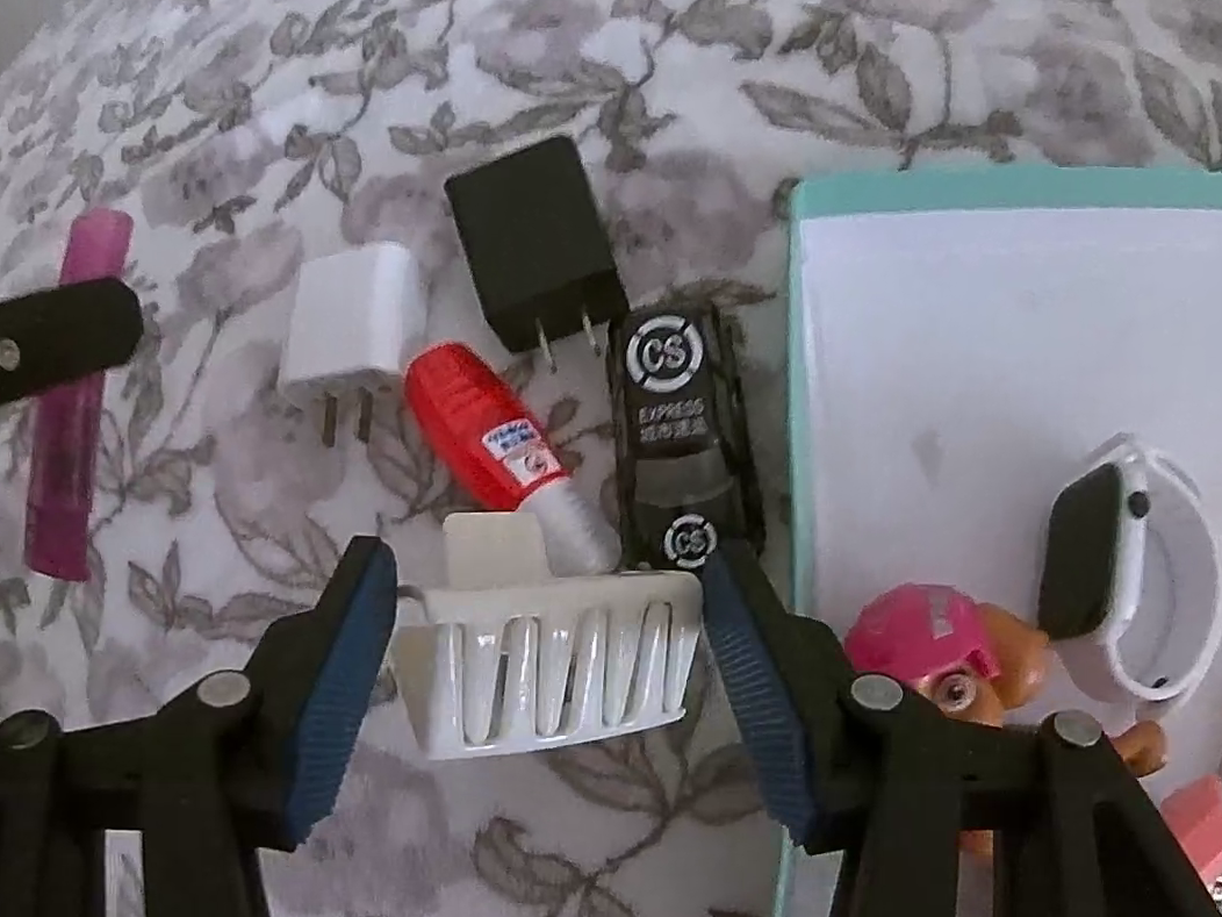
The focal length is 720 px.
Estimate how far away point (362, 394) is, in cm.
21.5
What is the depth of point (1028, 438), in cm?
14.6
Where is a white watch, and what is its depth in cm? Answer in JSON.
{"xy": [1131, 587], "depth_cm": 9.6}
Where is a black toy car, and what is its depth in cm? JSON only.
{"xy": [680, 418], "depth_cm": 15.4}
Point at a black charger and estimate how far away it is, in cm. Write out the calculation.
Position in the image: (525, 214)
Edge pixels: (506, 156), (566, 336)
Size in the image = √((566 − 506)² + (336 − 156)²) = 190 px
True size ≈ 5.5 cm
Depth = focal length × true size ÷ size in the image = 720 × 5.5 ÷ 190 = 20.8 cm
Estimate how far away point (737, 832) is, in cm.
13.0
